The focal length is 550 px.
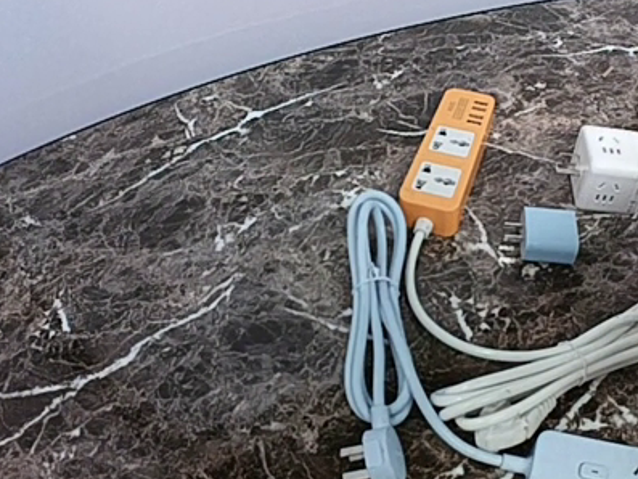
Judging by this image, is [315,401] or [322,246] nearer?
[315,401]

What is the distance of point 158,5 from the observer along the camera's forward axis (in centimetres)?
55.0

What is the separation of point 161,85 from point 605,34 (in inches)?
22.14

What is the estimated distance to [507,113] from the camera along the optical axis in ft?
1.727

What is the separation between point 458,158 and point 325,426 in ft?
0.795

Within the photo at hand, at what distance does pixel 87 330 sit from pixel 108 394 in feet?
0.210

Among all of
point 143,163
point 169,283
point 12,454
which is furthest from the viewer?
point 143,163

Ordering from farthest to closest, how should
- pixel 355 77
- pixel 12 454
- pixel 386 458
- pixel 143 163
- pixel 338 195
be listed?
pixel 355 77 → pixel 143 163 → pixel 338 195 → pixel 12 454 → pixel 386 458

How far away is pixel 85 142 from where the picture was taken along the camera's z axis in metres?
0.572

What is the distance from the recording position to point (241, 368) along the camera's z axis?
14.97 inches

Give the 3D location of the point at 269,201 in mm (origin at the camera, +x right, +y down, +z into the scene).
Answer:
(-43, -33, 480)

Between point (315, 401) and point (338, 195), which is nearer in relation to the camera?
point (315, 401)

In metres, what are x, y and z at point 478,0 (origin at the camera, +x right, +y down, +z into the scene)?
(0.209, -0.327, 0.681)

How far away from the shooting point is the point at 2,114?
0.562 m

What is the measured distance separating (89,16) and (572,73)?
539 mm

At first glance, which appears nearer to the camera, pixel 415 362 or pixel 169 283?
pixel 415 362

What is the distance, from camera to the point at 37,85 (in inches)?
21.95

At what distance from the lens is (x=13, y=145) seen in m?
0.594

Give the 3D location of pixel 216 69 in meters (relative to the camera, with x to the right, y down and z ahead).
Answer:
(-0.125, -0.201, 0.630)

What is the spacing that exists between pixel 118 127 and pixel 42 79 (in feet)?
0.357

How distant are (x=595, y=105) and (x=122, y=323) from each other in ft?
1.663

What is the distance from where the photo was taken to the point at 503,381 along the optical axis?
1.038 feet

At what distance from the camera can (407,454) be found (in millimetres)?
328
